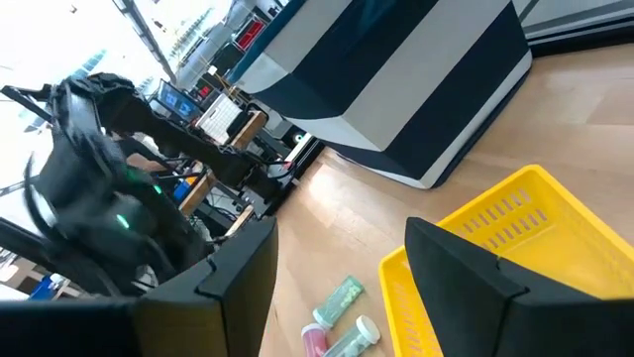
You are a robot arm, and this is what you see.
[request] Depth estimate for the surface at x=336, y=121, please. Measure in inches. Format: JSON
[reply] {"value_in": 13.4}
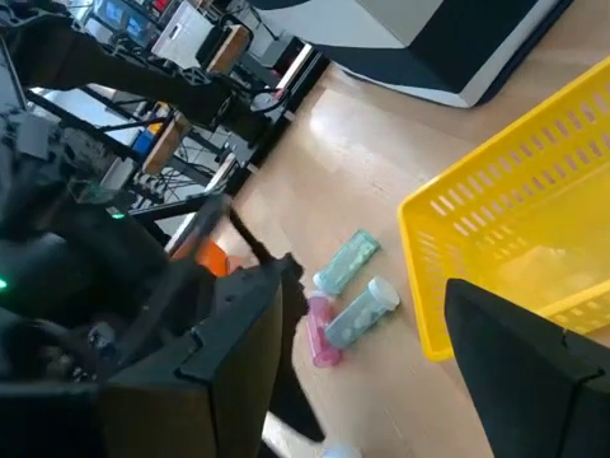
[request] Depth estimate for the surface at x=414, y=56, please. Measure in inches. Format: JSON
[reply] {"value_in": 11.7}
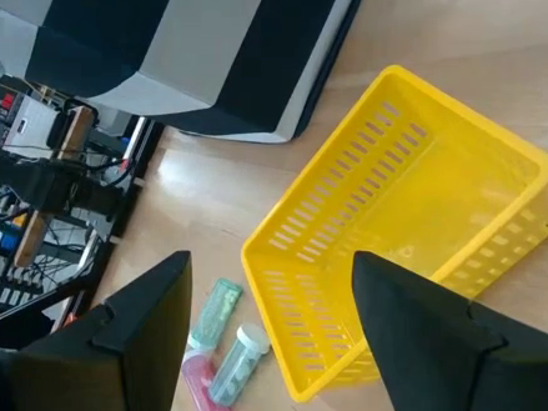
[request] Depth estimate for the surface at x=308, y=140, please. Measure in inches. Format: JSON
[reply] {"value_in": 14.3}
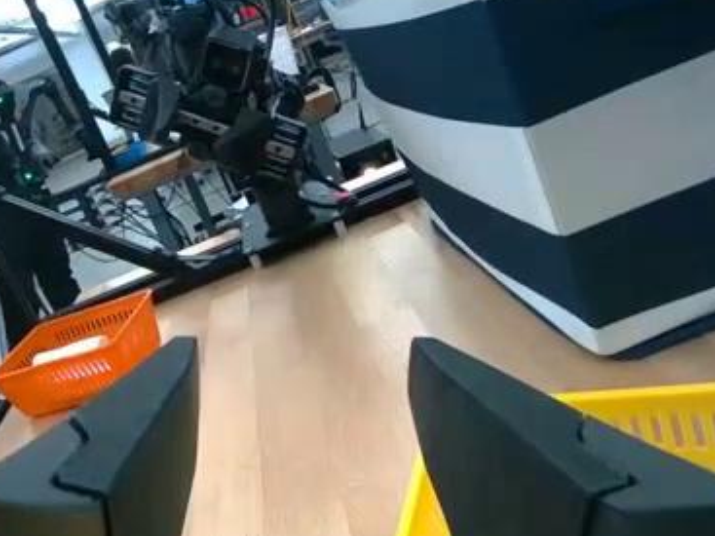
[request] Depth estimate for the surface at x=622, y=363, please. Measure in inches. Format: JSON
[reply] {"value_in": 15.5}
